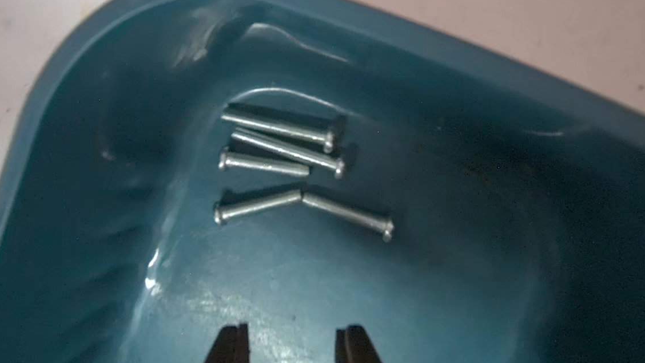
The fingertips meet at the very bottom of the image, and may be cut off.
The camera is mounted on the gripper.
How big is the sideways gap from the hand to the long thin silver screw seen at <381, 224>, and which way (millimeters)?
27 millimetres to the right

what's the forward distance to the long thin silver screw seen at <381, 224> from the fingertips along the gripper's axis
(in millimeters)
47 millimetres

